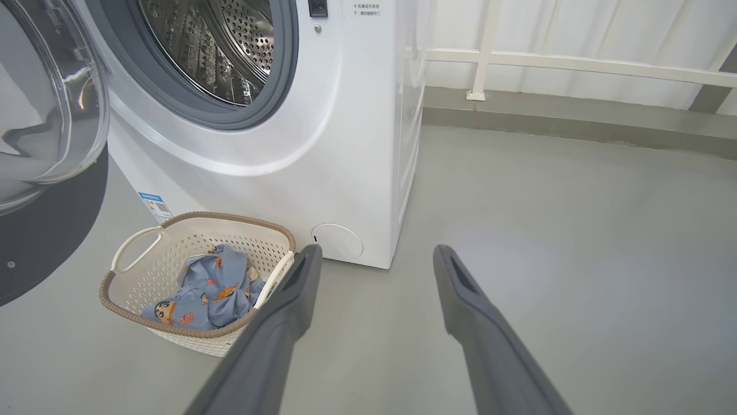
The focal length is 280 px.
[request] How far off is the white railing @ (575, 64) from whoever took this picture? A rough figure will do.
[reply] About 0.91m from the camera.
[request] Give the range difference of the surface at (445, 62) relative to the basket @ (230, 218). A rough figure will do.
[reply] 0.53m more distance.
[request] What's the distance to the surface at (581, 385) from the camera position? A rough figure will do.
[reply] Its depth is about 0.40m.
[request] From the camera, how far is the surface at (625, 100)? A rough figure will do.
[reply] Its depth is about 1.01m.
[request] How far apart, point to point, are the white railing @ (575, 64) and the basket @ (230, 218)? A rough figure will do.
[reply] 1.12m
